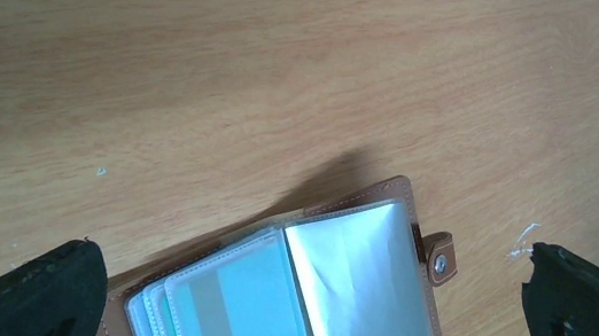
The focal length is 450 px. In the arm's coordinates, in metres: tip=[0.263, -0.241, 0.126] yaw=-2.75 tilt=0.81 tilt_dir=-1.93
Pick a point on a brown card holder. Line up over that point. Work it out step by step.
Brown card holder: pixel (435, 249)
Where the gripper would land: (156, 210)
Error right in the picture: about 0.122 m
Error up in the picture: about -0.020 m
Picture right, in the arm's axes = (cos(yaw), sin(yaw)) = (cos(-2.75), sin(-2.75)) = (-0.924, -0.382)
Picture up, in the arm's axes = (-sin(yaw), cos(yaw)) = (0.382, -0.924)
Move = error right * picture right + error up * picture up = 0.122 * (-0.924, -0.382) + (-0.020) * (0.382, -0.924) = (-0.120, -0.028) m
Target = tip + move = (0.263, -0.241) + (-0.120, -0.028) = (0.143, -0.269) m
Length of the move = sqrt((-0.120)^2 + (-0.028)^2) = 0.123 m
Lined up before the move (within 0.02 m)? 0.123 >= 0.02, so no
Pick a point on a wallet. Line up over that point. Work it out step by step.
Wallet: pixel (312, 295)
Where the gripper would land: (156, 210)
Error right in the picture: about 0.074 m
Error up in the picture: about -0.044 m
Picture right, in the arm's axes = (cos(yaw), sin(yaw)) = (cos(-2.75), sin(-2.75)) = (-0.924, -0.382)
Picture up, in the arm's axes = (-sin(yaw), cos(yaw)) = (0.382, -0.924)
Move = error right * picture right + error up * picture up = 0.074 * (-0.924, -0.382) + (-0.044) * (0.382, -0.924) = (-0.085, 0.012) m
Target = tip + move = (0.263, -0.241) + (-0.085, 0.012) = (0.178, -0.229) m
Length of the move = sqrt((-0.085)^2 + 0.012^2) = 0.086 m
Lined up before the move (within 0.02 m)? 0.086 >= 0.02, so no
